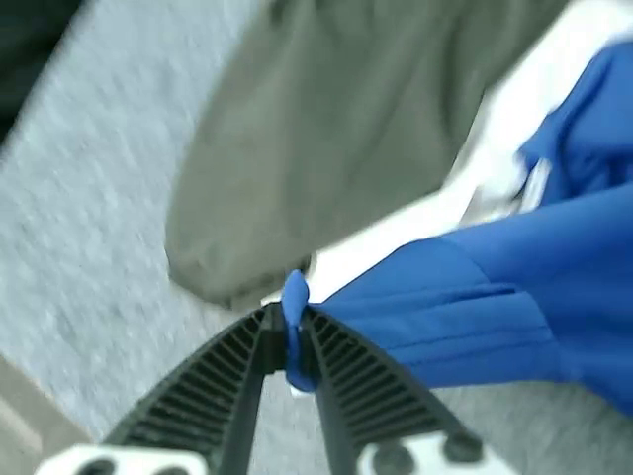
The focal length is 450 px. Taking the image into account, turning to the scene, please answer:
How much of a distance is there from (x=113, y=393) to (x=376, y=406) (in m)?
0.27

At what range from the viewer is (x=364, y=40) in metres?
0.25

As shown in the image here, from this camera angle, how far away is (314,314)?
12.7cm

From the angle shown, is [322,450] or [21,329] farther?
[21,329]

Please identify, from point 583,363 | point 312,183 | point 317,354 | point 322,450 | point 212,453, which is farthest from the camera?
point 322,450

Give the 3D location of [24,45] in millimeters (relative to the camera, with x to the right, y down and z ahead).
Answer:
(-375, -249, 574)

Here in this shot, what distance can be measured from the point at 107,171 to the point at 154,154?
1.59 inches

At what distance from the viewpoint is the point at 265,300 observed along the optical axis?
0.868ft

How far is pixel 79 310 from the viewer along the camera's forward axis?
0.32 m

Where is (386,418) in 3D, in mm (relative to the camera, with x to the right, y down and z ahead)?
(14, 34, 86)

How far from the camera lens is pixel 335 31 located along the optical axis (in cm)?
24.6

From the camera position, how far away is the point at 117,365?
0.31 m

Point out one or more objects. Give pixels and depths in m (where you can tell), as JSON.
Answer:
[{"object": "olive shirt", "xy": [346, 130], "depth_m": 0.240}, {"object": "blue shirt", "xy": [514, 298]}]

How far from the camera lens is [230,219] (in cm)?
26.0

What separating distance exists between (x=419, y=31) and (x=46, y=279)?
0.31m

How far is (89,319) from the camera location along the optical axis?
32.0 centimetres

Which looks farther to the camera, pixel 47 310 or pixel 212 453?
pixel 47 310

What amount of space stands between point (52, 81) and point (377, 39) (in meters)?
0.27
